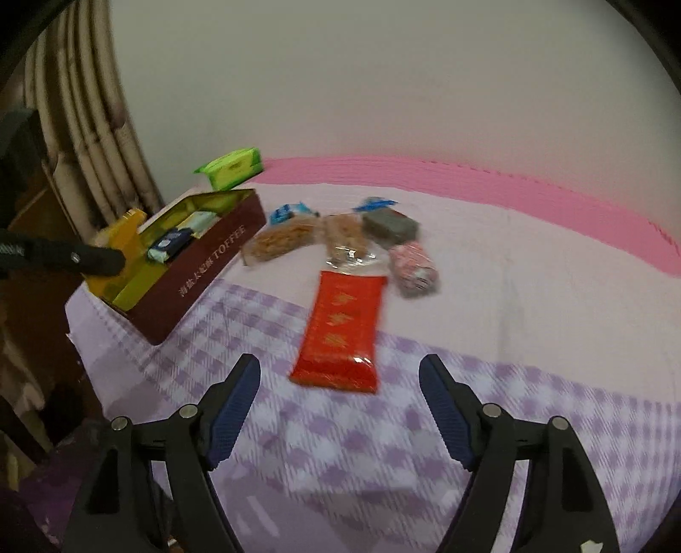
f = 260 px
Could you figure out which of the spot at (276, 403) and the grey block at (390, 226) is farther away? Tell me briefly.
The grey block at (390, 226) lies farther out.
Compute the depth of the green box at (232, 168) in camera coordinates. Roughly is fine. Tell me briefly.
About 0.48 m from the camera.
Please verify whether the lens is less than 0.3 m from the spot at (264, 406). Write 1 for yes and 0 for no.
1
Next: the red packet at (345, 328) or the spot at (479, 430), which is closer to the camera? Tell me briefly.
The spot at (479, 430) is nearer the lens.
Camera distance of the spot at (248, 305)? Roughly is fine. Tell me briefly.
The spot at (248, 305) sits about 0.24 m away.
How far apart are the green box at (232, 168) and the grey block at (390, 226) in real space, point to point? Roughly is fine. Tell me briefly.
That's roughly 0.40 m.
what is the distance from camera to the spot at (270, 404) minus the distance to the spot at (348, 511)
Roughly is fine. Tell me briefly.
Estimated 0.06 m.
